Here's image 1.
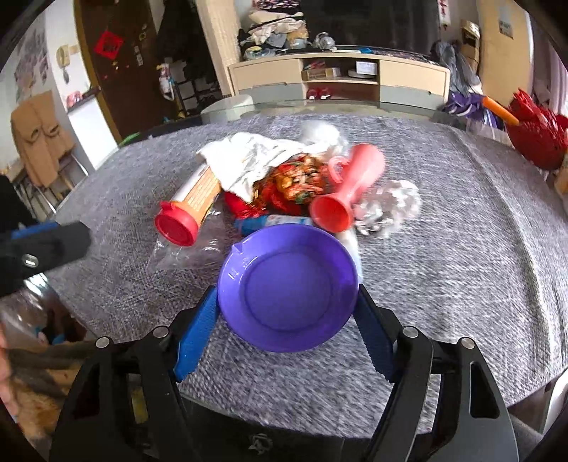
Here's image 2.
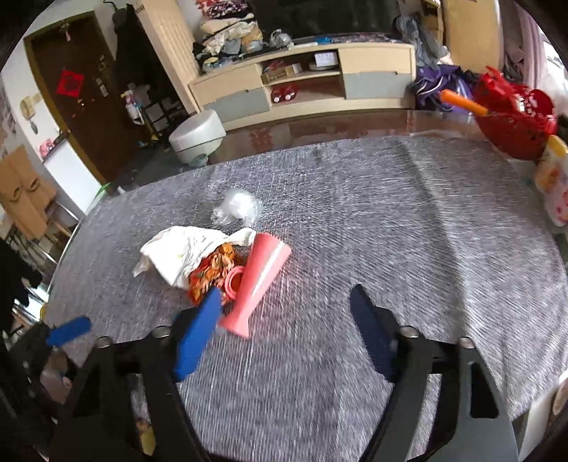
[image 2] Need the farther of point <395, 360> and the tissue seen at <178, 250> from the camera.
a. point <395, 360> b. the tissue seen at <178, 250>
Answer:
b
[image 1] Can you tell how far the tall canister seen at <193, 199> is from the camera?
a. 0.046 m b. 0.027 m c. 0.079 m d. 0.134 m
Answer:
d
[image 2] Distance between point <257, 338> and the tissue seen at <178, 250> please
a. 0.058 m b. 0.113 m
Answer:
b
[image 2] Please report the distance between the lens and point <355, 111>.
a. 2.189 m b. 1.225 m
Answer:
b
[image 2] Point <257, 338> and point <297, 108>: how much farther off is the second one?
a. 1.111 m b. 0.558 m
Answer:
a
